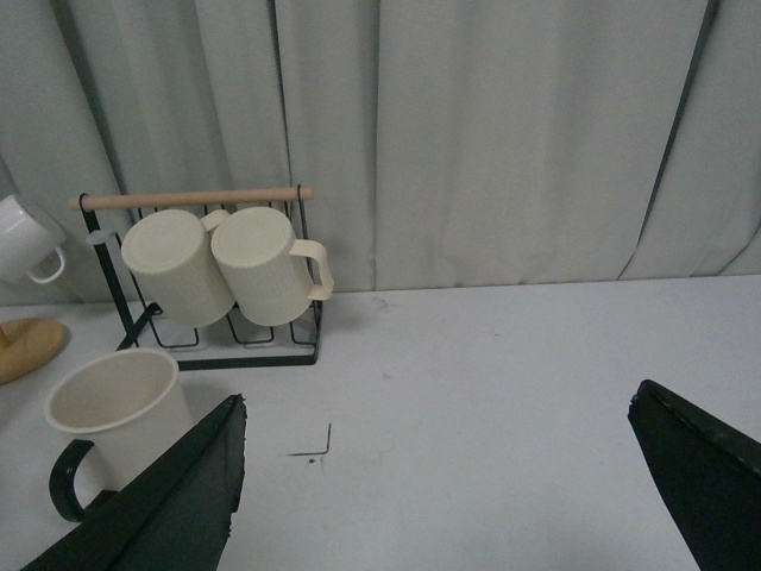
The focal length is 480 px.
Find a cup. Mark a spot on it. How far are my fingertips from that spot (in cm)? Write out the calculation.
Where the fingertips would meet: pixel (418, 397), depth ~ 10.0 cm
Cup: pixel (30, 234), depth ~ 48.3 cm
Forward = object depth - fingertip depth = 48.3 - 10.0 = 38.3 cm
Right of the fingertips ~ -37.0 cm
Down from the fingertips ~ -8.1 cm
Straight-line distance = sqrt(forward**2 + right**2 + down**2) = sqrt(38.3**2 + (-37.0)**2 + (-8.1)**2) = 53.9 cm
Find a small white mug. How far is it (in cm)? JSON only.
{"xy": [259, 255], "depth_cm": 41.8}
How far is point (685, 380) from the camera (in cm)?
48.5
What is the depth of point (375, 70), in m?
0.47
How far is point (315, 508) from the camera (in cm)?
36.9
